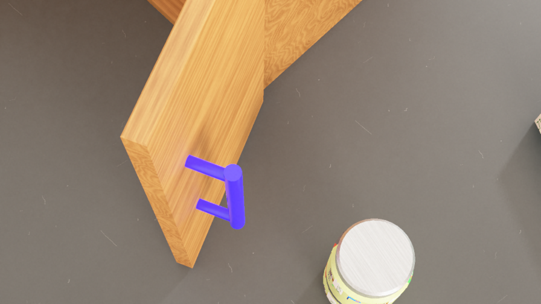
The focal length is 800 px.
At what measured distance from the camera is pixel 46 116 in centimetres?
69.8

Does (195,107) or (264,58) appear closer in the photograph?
(195,107)

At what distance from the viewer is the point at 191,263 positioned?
0.639 m

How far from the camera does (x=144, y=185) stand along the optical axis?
456 millimetres

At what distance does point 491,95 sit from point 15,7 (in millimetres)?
440

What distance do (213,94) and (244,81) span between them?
9.2 cm

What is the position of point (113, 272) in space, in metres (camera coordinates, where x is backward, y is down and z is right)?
(-0.652, 0.099, -0.128)

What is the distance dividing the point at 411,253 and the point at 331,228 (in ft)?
0.382

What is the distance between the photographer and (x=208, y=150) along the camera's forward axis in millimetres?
537

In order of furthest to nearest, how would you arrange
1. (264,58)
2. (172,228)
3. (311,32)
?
(311,32)
(264,58)
(172,228)

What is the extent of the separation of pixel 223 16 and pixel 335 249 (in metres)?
0.213

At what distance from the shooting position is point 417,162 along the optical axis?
689 mm

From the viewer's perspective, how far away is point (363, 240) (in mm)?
564

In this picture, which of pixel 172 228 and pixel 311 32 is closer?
pixel 172 228

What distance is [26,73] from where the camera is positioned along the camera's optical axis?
2.335 ft

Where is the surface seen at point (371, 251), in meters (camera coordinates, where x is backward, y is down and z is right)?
(-0.561, 0.070, 0.071)

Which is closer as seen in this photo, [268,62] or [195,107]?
[195,107]

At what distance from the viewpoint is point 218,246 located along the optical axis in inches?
26.01

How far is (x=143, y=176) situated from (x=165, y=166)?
0.045ft

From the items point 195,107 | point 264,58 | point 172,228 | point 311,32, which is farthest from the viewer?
point 311,32

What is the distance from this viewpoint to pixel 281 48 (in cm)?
66.8

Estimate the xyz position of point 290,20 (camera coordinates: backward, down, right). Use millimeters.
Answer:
(-637, -105, 16)

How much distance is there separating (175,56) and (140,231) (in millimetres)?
295
